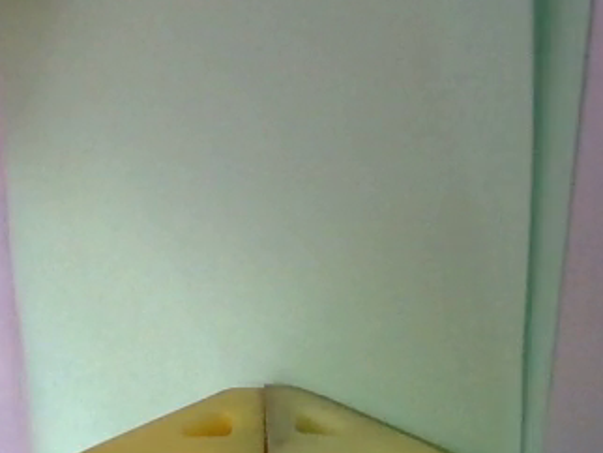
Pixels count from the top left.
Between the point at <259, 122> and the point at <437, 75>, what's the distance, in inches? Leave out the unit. 1
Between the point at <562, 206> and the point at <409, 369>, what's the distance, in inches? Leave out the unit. 1
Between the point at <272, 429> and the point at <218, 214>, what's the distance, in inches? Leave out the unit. 1
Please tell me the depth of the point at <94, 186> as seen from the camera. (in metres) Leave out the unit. 0.11
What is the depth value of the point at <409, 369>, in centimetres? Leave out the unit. 8
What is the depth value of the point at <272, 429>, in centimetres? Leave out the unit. 8
